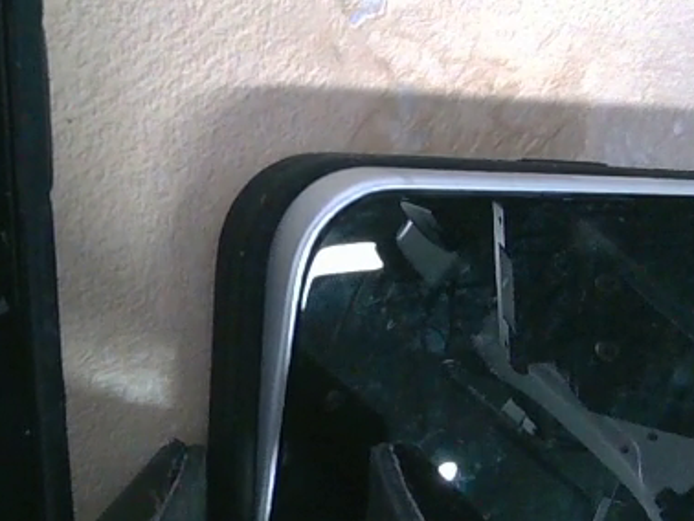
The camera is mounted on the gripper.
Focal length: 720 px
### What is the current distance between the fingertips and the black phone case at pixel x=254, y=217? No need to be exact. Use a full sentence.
The distance from the fingertips to the black phone case at pixel x=254, y=217 is 0.04 m.

